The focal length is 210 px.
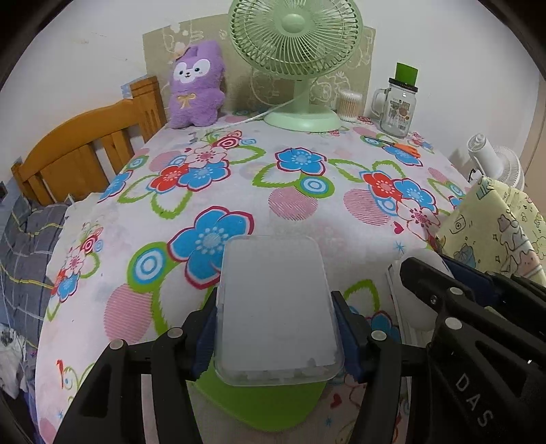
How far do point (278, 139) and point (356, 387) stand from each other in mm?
359

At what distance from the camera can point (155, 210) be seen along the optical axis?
221 millimetres

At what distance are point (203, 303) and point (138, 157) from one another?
1.108 ft

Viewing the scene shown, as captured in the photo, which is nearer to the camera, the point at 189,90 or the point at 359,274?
the point at 359,274

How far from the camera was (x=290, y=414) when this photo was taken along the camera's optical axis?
96 mm

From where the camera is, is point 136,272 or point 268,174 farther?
point 268,174

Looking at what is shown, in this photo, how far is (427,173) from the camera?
0.294 meters

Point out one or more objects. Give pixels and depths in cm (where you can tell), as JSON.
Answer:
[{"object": "wooden headboard", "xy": [78, 150]}, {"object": "frosted translucent plastic box", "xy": [276, 307], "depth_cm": 9.6}, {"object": "floral tablecloth", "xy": [307, 178], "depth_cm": 25.9}]

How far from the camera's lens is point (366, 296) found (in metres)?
0.155

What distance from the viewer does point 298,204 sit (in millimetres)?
224

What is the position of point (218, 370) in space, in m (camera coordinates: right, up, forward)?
(-0.025, -0.058, 0.077)

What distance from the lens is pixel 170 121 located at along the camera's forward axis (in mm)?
394

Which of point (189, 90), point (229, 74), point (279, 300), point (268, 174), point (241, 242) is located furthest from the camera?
point (229, 74)

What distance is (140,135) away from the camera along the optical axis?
47.3cm

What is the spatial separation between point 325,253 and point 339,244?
1.8 centimetres

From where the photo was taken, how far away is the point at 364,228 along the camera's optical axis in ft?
0.665

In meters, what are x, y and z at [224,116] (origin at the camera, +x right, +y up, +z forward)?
(-0.123, 0.295, 0.437)

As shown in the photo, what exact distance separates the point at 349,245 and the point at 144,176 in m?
0.307
